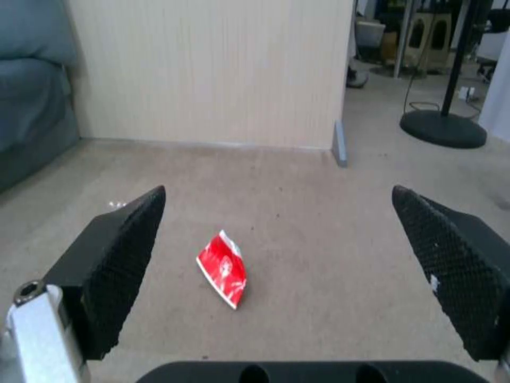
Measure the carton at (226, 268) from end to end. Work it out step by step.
Real size ≈ 12.9 cm
Edge pixels: (207, 245), (244, 290)
Apparent size = √((244 − 207)² + (290 − 245)²) = 58 px
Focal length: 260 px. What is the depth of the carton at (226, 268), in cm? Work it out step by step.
Depth = focal length × real size / apparent size = 260 × 12.9 / 58 = 57.8 cm
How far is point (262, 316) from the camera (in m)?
0.541
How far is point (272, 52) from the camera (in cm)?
105.8
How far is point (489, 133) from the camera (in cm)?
142.7
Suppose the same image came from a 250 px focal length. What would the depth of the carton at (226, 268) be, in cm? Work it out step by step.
Depth = focal length × real size / apparent size = 250 × 12.9 / 58 = 55.6 cm
